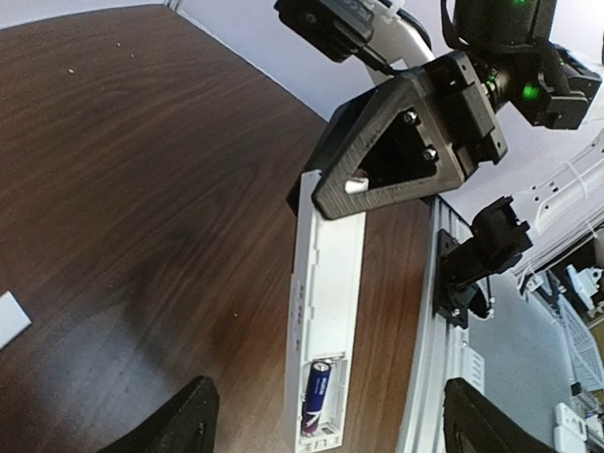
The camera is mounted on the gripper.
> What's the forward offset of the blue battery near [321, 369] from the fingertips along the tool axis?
Approx. 4.7 centimeters.
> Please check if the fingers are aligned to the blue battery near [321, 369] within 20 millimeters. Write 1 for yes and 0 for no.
0
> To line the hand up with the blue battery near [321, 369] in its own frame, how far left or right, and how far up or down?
0.4 centimeters left, 4.0 centimeters down.
